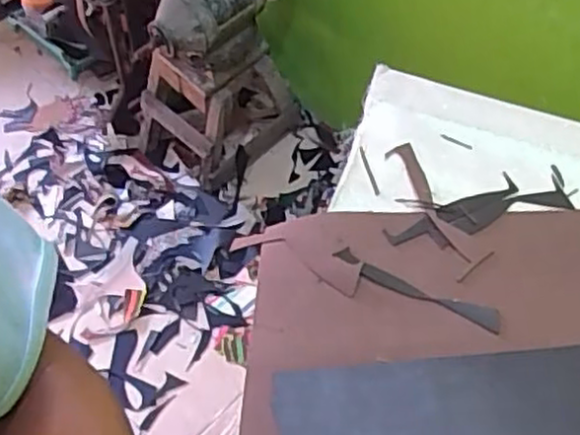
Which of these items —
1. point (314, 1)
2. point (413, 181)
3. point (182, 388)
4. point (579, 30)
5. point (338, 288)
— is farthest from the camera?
point (314, 1)

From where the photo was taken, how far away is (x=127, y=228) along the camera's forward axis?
161.0 cm

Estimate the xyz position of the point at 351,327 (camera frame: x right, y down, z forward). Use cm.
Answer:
(5.7, 10.2, 66.9)

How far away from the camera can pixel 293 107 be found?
5.735ft

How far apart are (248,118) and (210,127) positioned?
12.28 inches

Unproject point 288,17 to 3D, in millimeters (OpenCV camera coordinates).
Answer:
(-4, -474, 1667)

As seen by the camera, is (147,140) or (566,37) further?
(147,140)

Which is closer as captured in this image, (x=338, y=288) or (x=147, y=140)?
(x=338, y=288)

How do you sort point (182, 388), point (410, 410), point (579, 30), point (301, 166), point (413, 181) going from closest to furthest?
1. point (410, 410)
2. point (413, 181)
3. point (579, 30)
4. point (182, 388)
5. point (301, 166)

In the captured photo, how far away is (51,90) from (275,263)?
1.386m

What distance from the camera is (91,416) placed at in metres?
0.382

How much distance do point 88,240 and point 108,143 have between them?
0.268 meters

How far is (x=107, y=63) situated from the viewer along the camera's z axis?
5.790ft

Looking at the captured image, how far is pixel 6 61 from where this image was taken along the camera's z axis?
78.85 inches

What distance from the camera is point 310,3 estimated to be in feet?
5.260

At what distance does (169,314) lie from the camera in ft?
4.928

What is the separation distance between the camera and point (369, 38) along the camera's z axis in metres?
1.576

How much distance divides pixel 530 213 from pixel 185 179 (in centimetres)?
110.3

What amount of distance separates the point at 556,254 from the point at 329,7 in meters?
1.017

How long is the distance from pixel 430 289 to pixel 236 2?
0.805 meters

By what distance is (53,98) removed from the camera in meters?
1.889

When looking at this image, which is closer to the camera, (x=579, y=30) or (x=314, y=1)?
(x=579, y=30)

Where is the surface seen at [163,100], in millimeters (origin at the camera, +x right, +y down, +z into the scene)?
(-282, -261, 1575)
